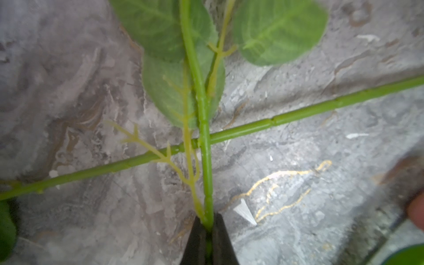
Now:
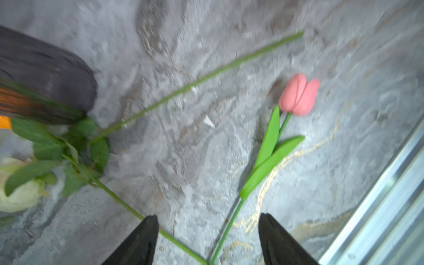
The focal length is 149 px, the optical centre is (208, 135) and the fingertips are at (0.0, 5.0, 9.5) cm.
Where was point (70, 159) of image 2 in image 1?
out of view
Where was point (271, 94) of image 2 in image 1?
[390, 180]
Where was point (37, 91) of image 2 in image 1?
out of view
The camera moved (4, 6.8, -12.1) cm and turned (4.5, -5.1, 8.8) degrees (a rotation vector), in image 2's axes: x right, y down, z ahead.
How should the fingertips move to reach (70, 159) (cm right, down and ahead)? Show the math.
In image 1: out of view, so can't triangulate
Depth: about 21.9 cm
Right of the camera = (x - centre x) * depth / focal length = (70 - 208) * 21.9 / 149 = -20.3 cm
Down from the camera = (y - centre y) * depth / focal length = (159 - 135) * 21.9 / 149 = 3.5 cm
From the fingertips = (right, down, depth) - fingertips = (-20.3, 3.5, 21.9) - (0.0, 5.0, 9.5) = (-20.3, -1.5, 12.4) cm
Between the fingers? no
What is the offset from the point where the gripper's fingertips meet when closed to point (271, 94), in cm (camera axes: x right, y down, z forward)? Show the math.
In image 1: (390, 180)
Lens distortion: small
Without the rotation = (390, 180) rotated by (-4.5, 5.1, -8.8) degrees = (439, 166)
Disparity in x = 439 - 271 = 168 px
Pixels from centre = 439 - 208 = 231 px
Depth = (focal length * move right - pixels from centre * move ahead) / disparity = (149 * 4 - 231 * (-12.1)) / 168 = (596 - (-2795.1)) / 168 = 3391.1 / 168 = 20.2 cm
Right of the camera: about 8.5 cm
Down from the camera: about -5.2 cm
From the fingertips = (right, down, depth) - fingertips = (8.5, -5.2, 20.2) - (0.0, 5.0, 9.5) = (8.5, -10.2, 10.7) cm
Between the fingers? no
